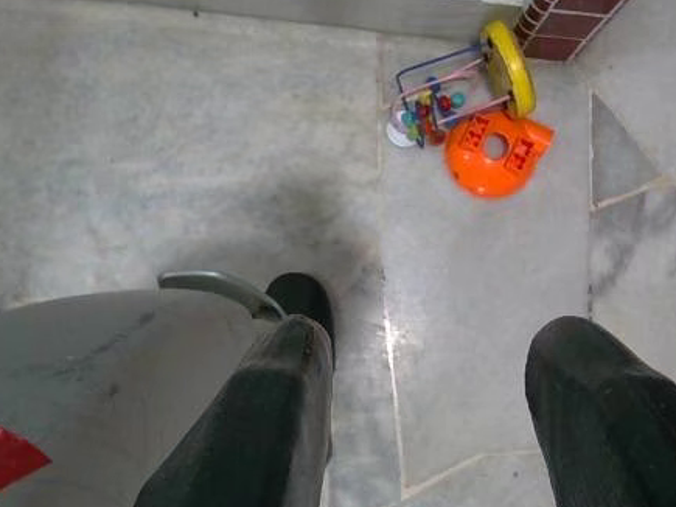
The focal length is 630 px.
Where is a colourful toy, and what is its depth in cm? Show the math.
Location: (494, 148)
Endpoints: (456, 126), (530, 173)
Size in the image = √((530 - 456)² + (173 - 126)²) = 88 px
Actual size ≈ 8.2 cm
Distance from the camera = focal length · actual size / size in the image = 630 · 8.2 / 88 = 58.7 cm
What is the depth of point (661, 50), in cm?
61.2
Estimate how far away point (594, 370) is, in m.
0.079
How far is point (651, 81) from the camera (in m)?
0.614
